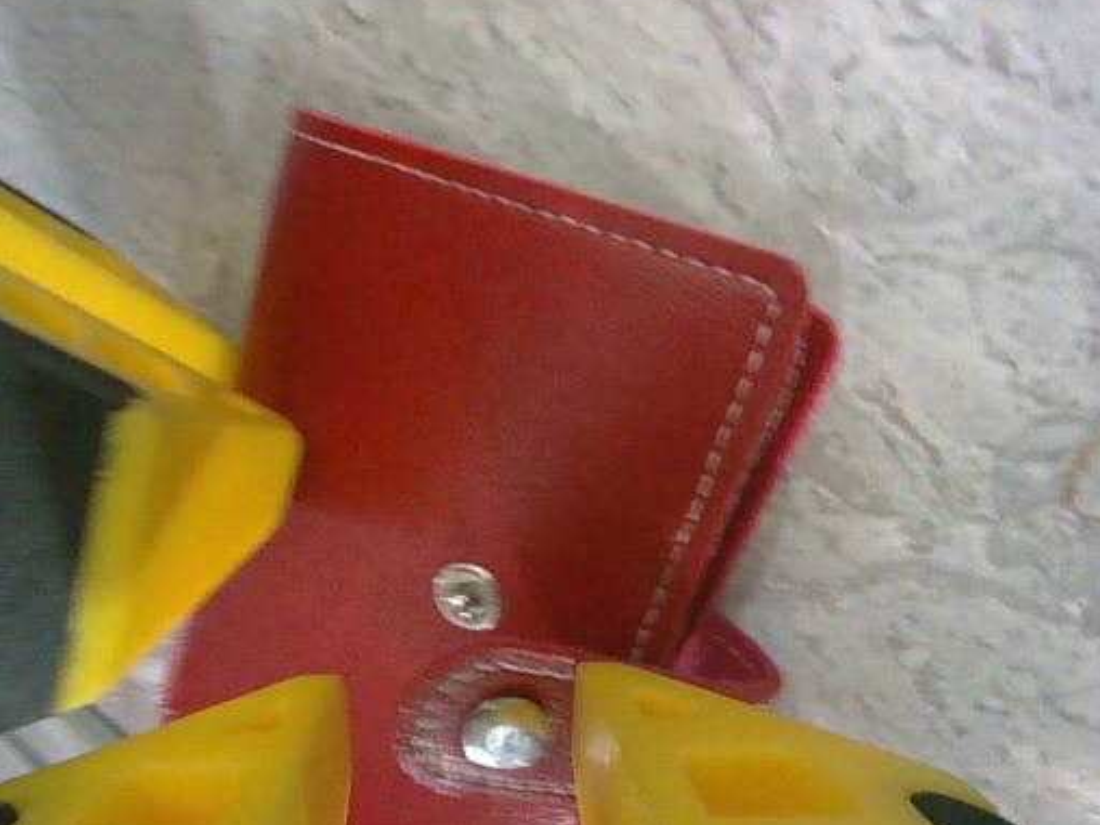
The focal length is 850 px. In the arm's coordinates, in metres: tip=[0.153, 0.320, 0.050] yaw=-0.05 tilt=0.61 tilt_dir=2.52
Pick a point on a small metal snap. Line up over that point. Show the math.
Small metal snap: pixel (464, 587)
Spot straight below the gripper: (497, 676)
Offset right in the picture: about -0.007 m
Offset up in the picture: about 0.008 m
Picture right, in the arm's axes = (cos(yaw), sin(yaw)) = (cos(-0.05), sin(-0.05)) = (0.999, -0.050)
Picture up, in the arm's axes = (-sin(yaw), cos(yaw)) = (0.050, 0.999)
Move = offset right * picture right + offset up * picture up = -0.007 * (0.999, -0.050) + 0.008 * (0.050, 0.999) = (-0.007, 0.008) m
Target = tip + move = (0.153, 0.320) + (-0.007, 0.008) = (0.146, 0.328) m
Distance to move = sqrt((-0.007)^2 + 0.008^2) = 0.011 m
Already lined up (within 0.02 m)? 0.011 < 0.02, so yes
